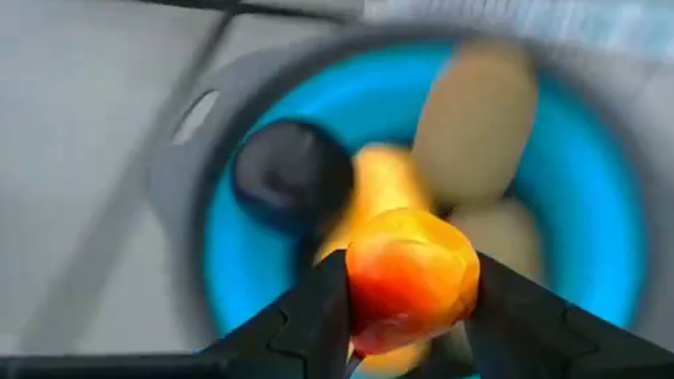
### Give the depth of the surface at x=511, y=73 relative to the camera. I need it in centimeters. Format: JSON
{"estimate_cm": 17.4}

### Give the depth of the surface at x=517, y=137 relative to the camera. I need it in centimeters. Format: JSON
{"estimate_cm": 17.8}

### Give the depth of the surface at x=371, y=344 relative to the camera. I need it in centimeters. Format: JSON
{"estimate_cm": 9.8}

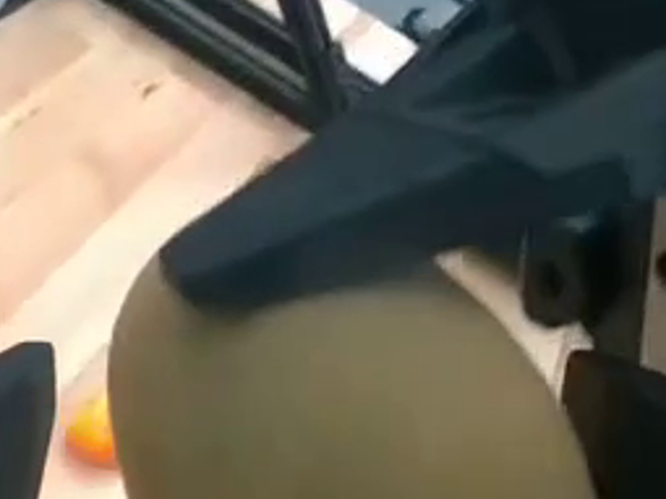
### Give the depth of the surface at x=3, y=24 relative to the camera. I need it in centimeters. Format: JSON
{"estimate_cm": 54.1}

### Give the depth of the surface at x=142, y=241 relative to the camera. I need it in centimeters. Format: JSON
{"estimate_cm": 47.9}

### Give the depth of the surface at x=66, y=304 relative to the camera. I need it in centimeters. Format: JSON
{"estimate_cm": 43.1}

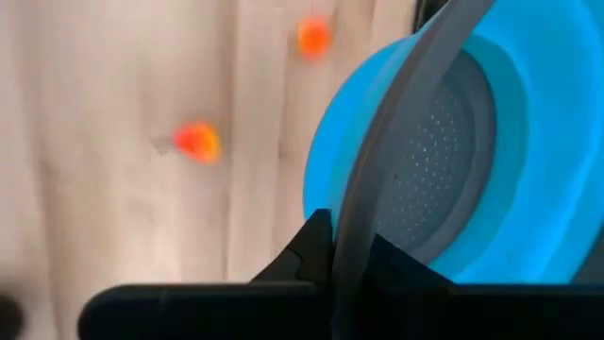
### Give the depth of the surface at x=209, y=20 relative to the camera. I need it in centimeters. Format: JSON
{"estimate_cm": 24.6}

### Give the depth of the surface at x=307, y=268 relative to the camera. I need it in centimeters. Format: JSON
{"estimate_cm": 6.5}

### Give the depth of the surface at x=479, y=37 relative to the camera. I need it in centimeters. Format: JSON
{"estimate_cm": 13.1}

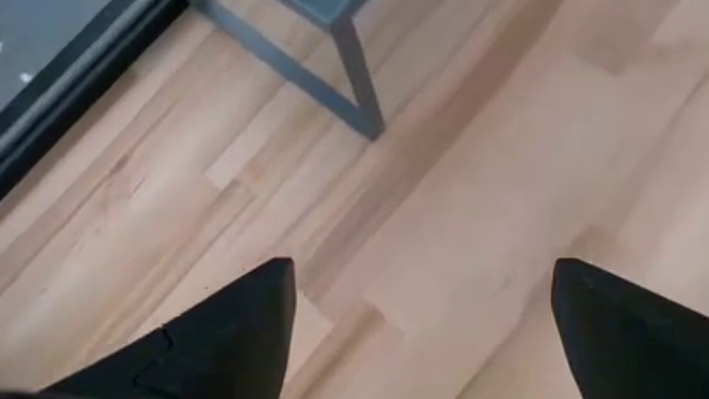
### Give the depth of the surface at x=311, y=47 relative to the camera. I need it in centimeters. Format: JSON
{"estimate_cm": 46.2}

### Give the depth of the surface at x=605, y=57 relative to the camera. I need it in centimeters. Format: JSON
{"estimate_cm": 40.6}

### Give the depth of the surface at x=393, y=95 relative to the camera. I need it in centimeters. Format: JSON
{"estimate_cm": 43.3}

